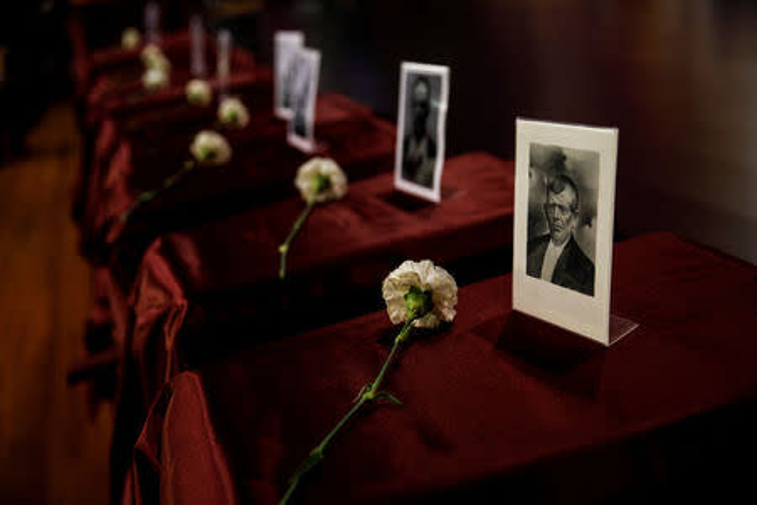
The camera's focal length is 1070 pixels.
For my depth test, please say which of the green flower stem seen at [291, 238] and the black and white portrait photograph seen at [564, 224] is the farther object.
The green flower stem

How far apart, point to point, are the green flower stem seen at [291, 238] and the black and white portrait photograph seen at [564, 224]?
About 43.3cm

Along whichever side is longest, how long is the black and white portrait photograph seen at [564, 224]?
About 18.7cm

